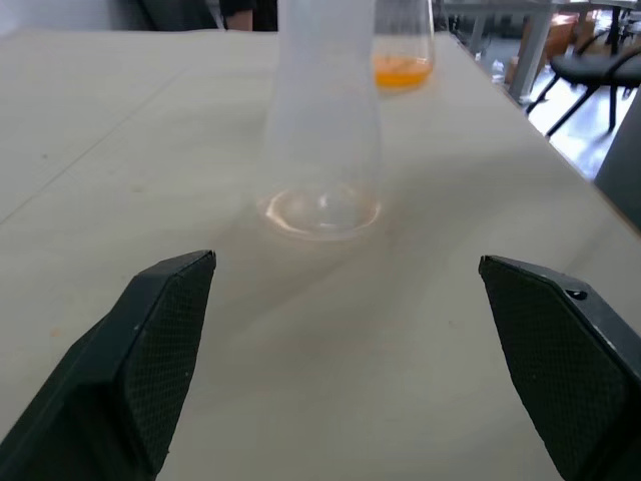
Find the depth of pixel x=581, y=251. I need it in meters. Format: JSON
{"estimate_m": 0.238}

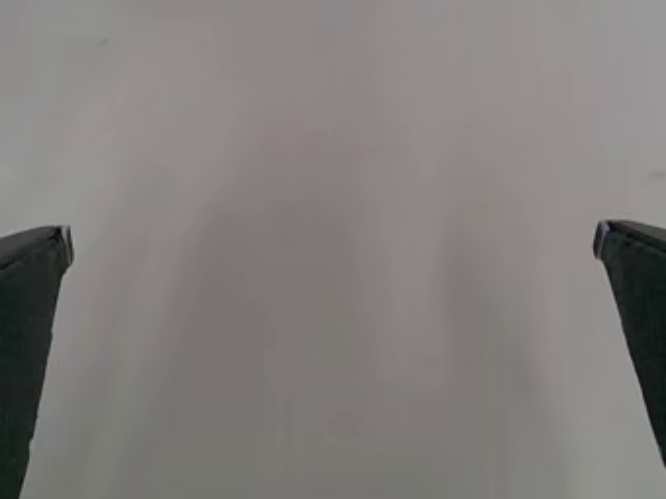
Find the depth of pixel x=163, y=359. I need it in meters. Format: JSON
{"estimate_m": 0.155}

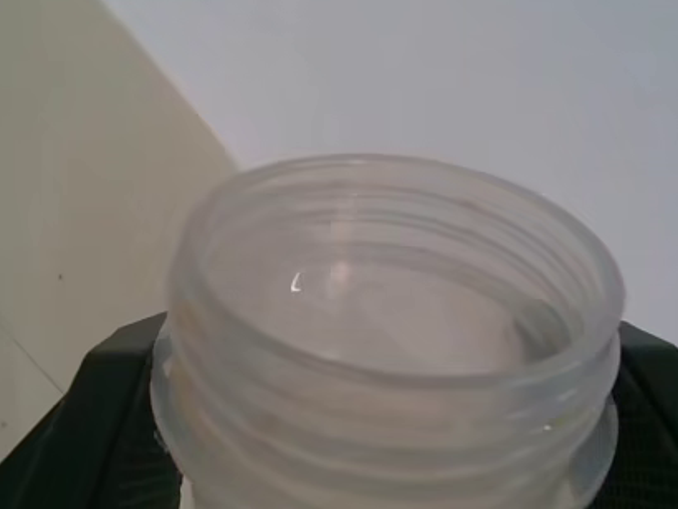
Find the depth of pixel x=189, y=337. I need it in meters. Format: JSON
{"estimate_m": 0.073}

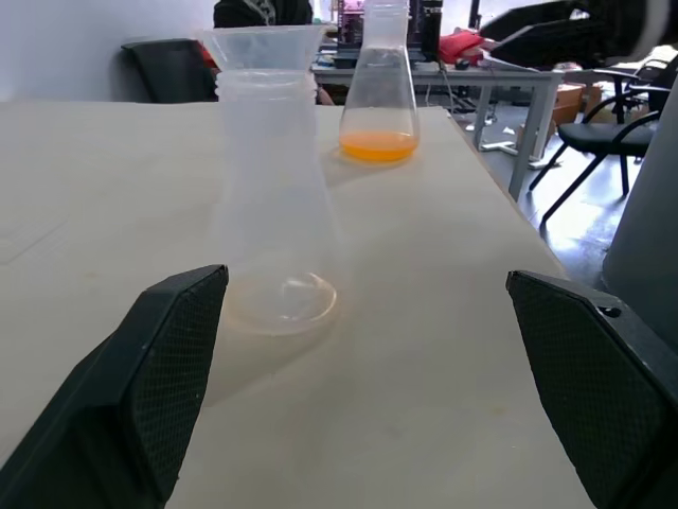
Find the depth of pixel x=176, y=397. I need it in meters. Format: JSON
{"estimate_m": 0.070}

